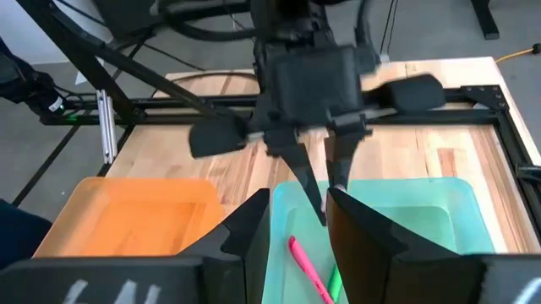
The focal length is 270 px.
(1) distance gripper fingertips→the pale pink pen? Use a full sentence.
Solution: The pale pink pen is located 0.310 m from the end effector's fingertips.
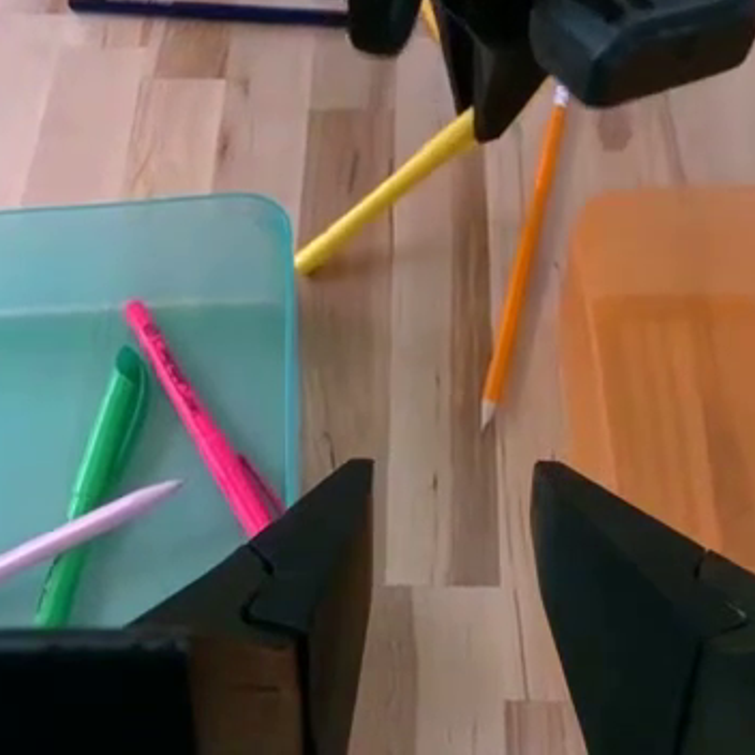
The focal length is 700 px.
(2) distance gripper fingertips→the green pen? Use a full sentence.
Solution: The green pen is located 0.217 m from the end effector's fingertips.
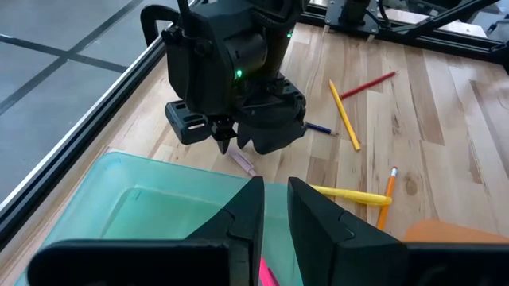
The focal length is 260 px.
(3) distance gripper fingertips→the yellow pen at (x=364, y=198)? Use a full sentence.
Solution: The yellow pen at (x=364, y=198) is located 0.276 m from the end effector's fingertips.
